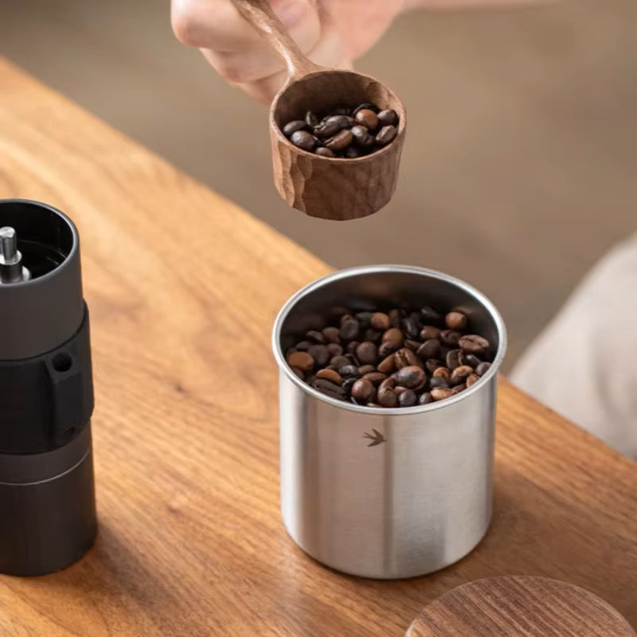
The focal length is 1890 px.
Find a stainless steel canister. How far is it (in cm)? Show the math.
Location: (385, 451)
Edges: (383, 265), (388, 578)
Apparent size = √((388 - 383)² + (578 - 265)²) = 313 px
Physical size ≈ 12.4 cm
Distance from the camera = focal length · physical size / apparent size = 1890 · 12.4 / 313 = 74.9 cm
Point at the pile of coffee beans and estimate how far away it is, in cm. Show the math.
Location: (391, 356)
Edges: (286, 359), (491, 354)
Apparent size = √((491 - 286)² + (359 - 354)²) = 205 px
Physical size ≈ 8.3 cm
Distance from the camera = focal length · physical size / apparent size = 1890 · 8.3 / 205 = 76.5 cm
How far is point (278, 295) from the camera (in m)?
0.916
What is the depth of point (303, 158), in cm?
68.6
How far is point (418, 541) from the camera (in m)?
0.760
